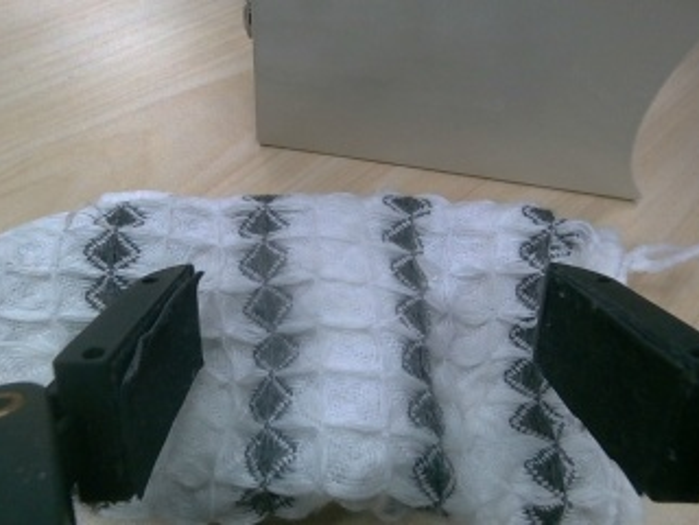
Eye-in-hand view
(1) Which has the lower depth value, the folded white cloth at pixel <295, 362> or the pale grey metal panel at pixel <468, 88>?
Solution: The folded white cloth.
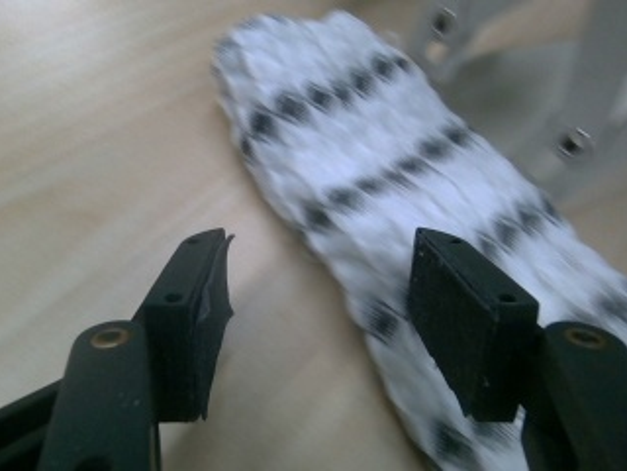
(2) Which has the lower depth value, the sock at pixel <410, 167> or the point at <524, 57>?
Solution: The sock at pixel <410, 167>.
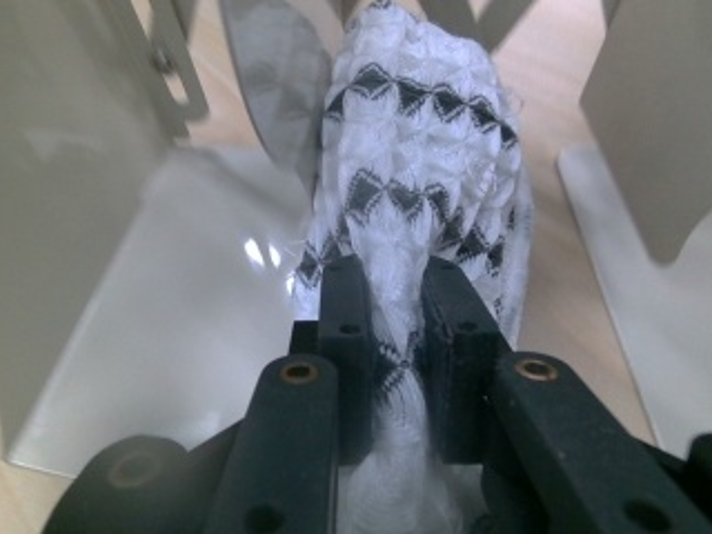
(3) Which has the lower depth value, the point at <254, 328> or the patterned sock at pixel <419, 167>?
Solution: The patterned sock at pixel <419, 167>.
